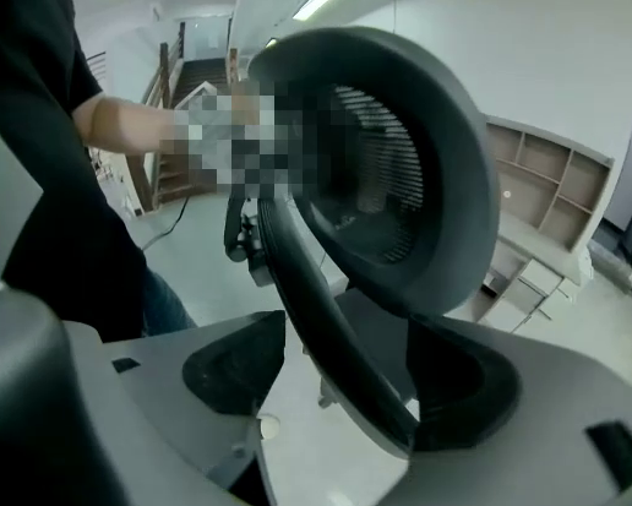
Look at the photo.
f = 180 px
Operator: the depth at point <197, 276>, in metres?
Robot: 1.421 metres
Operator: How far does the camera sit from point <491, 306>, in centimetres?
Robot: 88.3 centimetres
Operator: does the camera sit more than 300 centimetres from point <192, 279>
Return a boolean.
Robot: False
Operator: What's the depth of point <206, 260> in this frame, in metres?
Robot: 1.555 metres
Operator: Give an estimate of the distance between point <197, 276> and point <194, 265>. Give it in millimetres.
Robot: 161 millimetres
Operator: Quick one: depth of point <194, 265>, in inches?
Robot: 59.7 inches
